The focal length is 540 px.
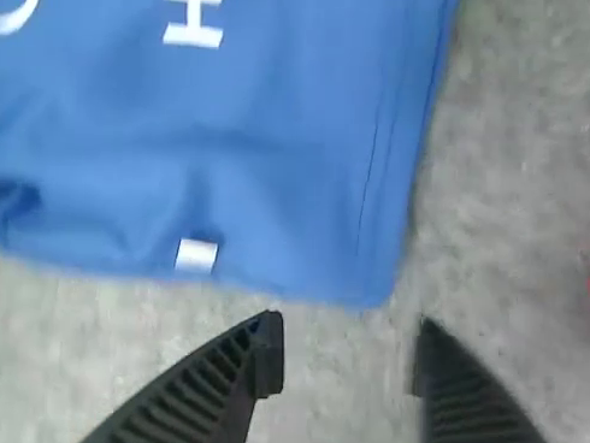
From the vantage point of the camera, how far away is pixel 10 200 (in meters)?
0.210

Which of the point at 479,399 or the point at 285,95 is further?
the point at 285,95

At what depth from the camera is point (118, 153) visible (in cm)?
21.2

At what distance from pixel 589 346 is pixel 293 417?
0.131 meters

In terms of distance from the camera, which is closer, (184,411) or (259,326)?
(184,411)

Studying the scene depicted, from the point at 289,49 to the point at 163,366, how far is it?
0.142 m

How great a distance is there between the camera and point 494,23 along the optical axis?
0.194 m

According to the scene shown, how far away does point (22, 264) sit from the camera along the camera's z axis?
8.98 inches

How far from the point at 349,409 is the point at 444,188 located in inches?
4.13

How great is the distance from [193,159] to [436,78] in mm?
93

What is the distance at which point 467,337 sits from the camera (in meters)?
0.226

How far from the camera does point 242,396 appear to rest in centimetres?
10.8

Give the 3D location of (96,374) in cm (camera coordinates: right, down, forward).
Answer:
(-8.6, 6.7, 23.9)

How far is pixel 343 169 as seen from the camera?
0.666ft

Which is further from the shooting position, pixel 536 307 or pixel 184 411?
pixel 536 307

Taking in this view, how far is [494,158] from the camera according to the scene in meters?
0.206

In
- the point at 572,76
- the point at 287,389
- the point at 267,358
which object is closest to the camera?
the point at 267,358

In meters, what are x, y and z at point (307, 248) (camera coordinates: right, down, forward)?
(0.005, 0.011, 0.209)

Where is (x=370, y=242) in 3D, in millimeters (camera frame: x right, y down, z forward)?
(29, 8, 206)

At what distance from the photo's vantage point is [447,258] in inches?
8.56

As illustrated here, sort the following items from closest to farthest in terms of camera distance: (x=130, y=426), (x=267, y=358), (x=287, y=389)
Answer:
(x=130, y=426)
(x=267, y=358)
(x=287, y=389)

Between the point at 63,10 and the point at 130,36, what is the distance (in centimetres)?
2.5

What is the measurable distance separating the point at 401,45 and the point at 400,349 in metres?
0.123
